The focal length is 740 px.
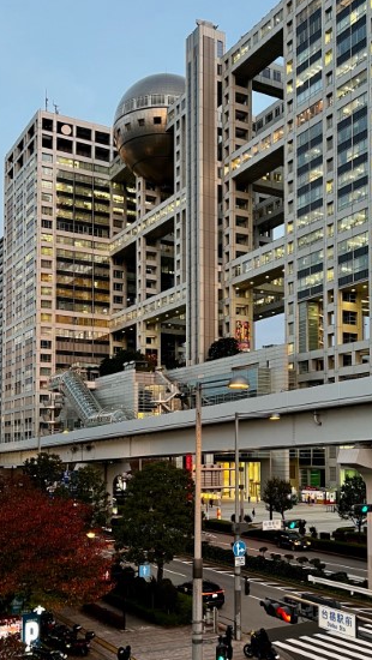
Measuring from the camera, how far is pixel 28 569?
26594 mm

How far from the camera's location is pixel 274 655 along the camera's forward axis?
1135 inches

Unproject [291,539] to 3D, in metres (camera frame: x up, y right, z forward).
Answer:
(-18.35, 9.17, 64.30)

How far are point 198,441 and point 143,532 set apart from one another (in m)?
18.1

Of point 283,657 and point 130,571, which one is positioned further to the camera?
point 130,571

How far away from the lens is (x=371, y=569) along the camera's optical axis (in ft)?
134

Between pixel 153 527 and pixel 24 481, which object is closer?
pixel 153 527

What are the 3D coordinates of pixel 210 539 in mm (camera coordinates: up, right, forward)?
(-20035, 2356, 70467)

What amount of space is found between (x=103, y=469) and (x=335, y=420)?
42110mm

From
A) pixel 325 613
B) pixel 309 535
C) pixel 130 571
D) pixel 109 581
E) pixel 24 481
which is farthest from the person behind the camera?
pixel 309 535

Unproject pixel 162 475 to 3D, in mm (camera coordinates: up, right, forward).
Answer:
(-8513, -1349, 43062)

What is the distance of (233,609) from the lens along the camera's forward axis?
40.2 m

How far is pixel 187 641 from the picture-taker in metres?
33.6

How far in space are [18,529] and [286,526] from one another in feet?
50.7

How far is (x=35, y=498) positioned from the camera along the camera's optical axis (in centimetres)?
3602

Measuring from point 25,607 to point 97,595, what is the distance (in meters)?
2.81

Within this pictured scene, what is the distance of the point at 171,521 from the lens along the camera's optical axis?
130ft

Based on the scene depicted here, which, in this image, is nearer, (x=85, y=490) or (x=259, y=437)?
(x=259, y=437)

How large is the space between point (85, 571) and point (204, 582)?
14.8 m

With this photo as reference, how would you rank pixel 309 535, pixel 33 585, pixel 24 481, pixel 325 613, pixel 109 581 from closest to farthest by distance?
pixel 325 613 → pixel 33 585 → pixel 109 581 → pixel 24 481 → pixel 309 535

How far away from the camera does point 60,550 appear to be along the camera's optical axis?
27892 mm

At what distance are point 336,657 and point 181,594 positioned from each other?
13288 mm

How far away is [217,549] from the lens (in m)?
59.9
